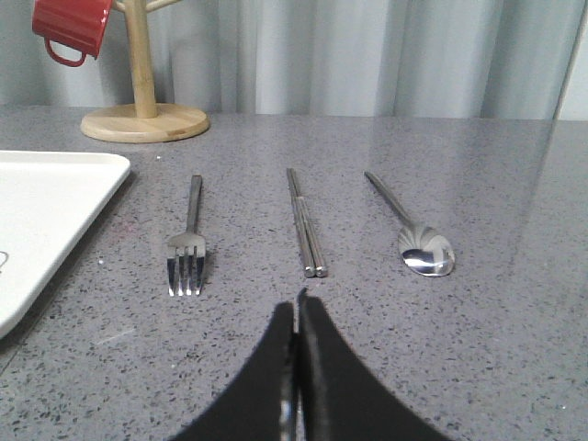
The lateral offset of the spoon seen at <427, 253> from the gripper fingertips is 9 centimetres to the right.
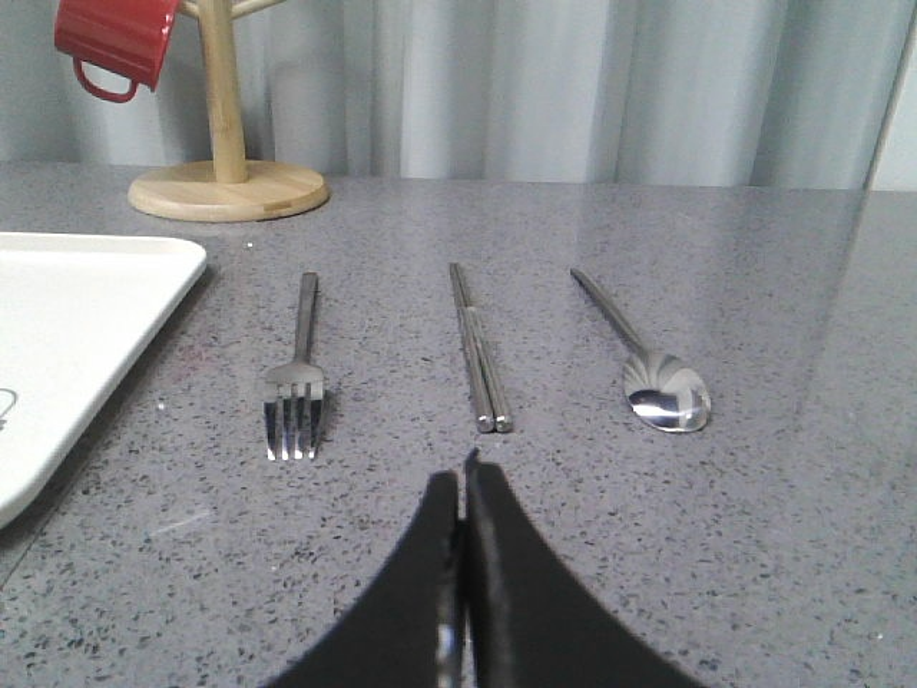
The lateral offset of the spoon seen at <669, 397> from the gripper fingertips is 9 centimetres to the right.
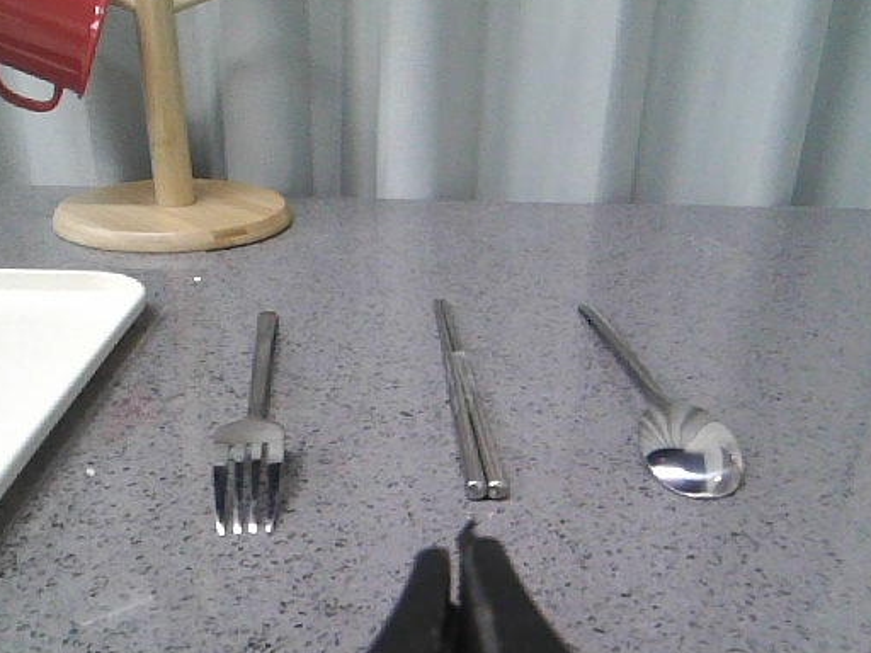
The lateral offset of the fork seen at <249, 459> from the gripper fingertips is 7 centimetres to the left.
